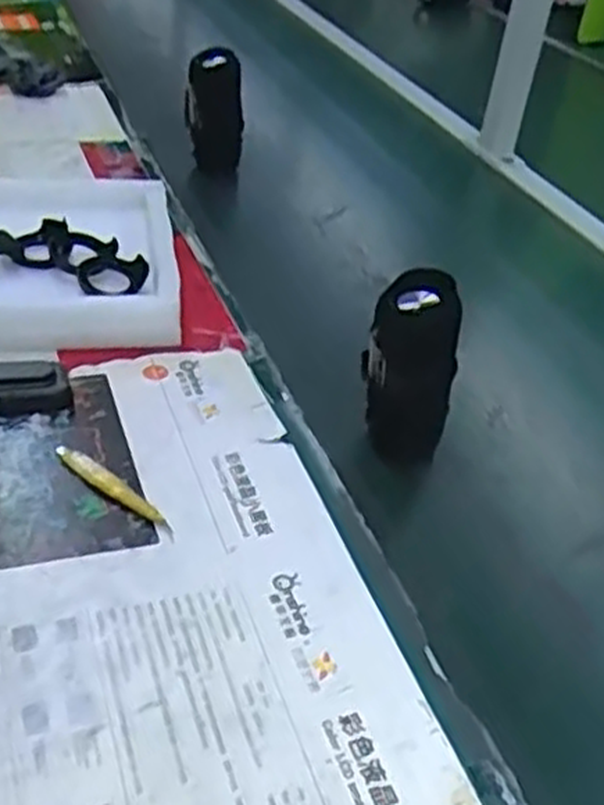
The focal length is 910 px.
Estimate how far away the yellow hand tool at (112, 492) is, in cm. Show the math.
Edges: (56, 448), (168, 525)
True size parallel to the image plane: about 10.1 cm
Size in the image = sqrt((168 - 56)^2 + (525 - 448)^2) = 136 px
Distance = focal length * true size / size in the image = 910 * 10.1 / 136 = 67.6 cm
